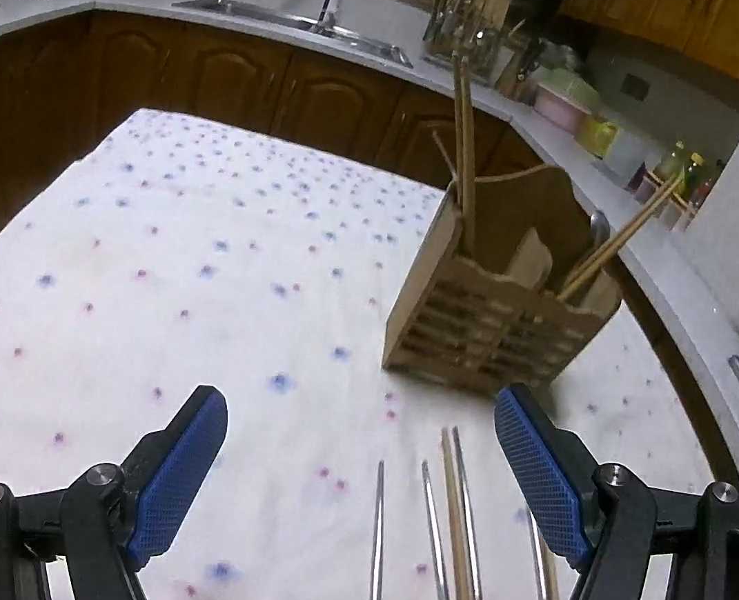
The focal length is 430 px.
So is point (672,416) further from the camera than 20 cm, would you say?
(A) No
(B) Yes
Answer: B
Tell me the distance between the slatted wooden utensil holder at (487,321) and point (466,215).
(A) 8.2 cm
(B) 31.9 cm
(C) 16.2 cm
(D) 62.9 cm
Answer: A
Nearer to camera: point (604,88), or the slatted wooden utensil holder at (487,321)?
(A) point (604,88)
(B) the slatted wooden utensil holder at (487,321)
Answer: B
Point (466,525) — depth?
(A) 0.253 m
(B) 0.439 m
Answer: A
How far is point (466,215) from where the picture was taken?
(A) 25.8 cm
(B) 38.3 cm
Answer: A
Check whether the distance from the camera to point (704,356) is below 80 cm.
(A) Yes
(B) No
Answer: A
